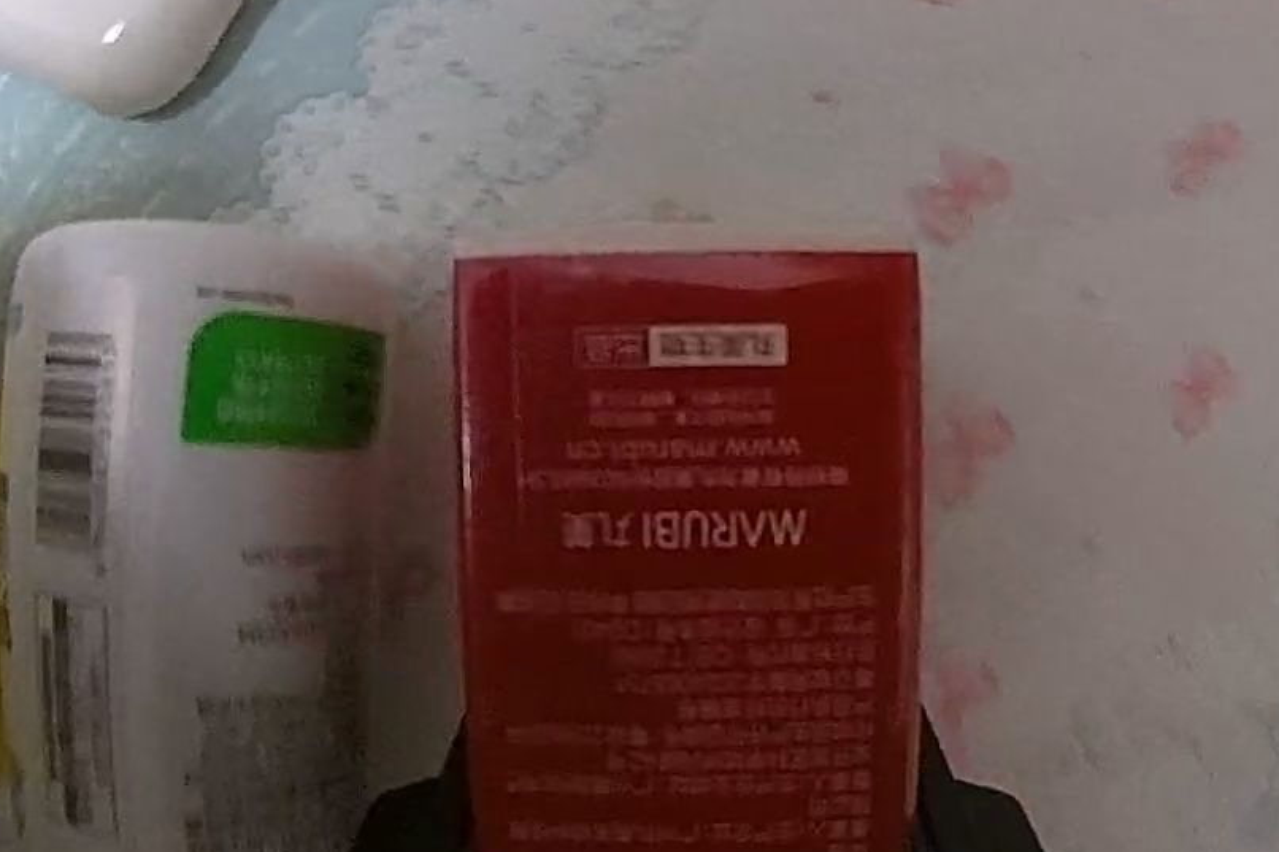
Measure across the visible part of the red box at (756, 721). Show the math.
Real span ≈ 4.1 cm
Edge pixels: (468, 727), (915, 718)
Span in pixels = √((915 - 468)² + (727 - 718)²) = 447 px
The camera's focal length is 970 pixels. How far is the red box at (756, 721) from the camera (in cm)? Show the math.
Distance = focal length × real span / span in pixels = 970 × 4.1 / 447 = 8.9 cm
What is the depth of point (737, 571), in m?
0.084
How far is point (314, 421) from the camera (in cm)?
10.9
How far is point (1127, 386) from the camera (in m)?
0.141
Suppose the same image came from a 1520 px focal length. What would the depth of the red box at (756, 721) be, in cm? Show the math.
Distance = focal length × real span / span in pixels = 1520 × 4.1 / 447 = 13.9 cm
